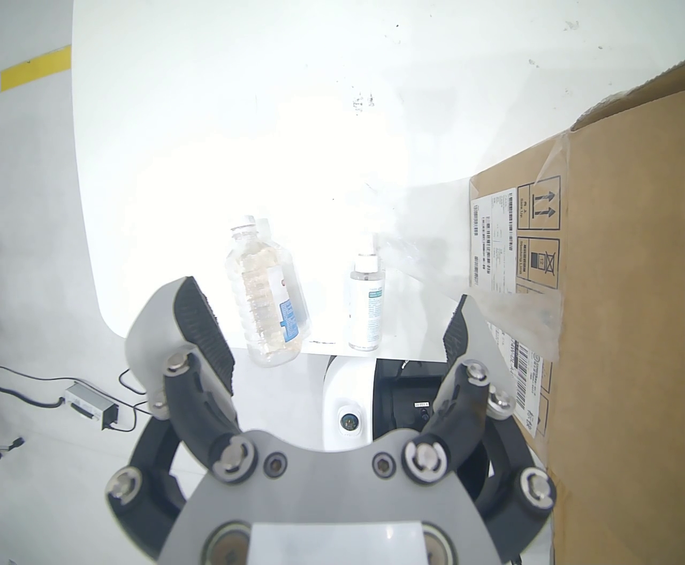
As for point (218, 296) and point (89, 338), the farther away is point (89, 338).
Seen from the camera, of point (199, 66) and point (542, 53) the further one is point (199, 66).
Between point (88, 57) and point (541, 109), the one that lies farther from the camera is point (88, 57).
Point (492, 254) has a depth from the camera of 9.5 in.
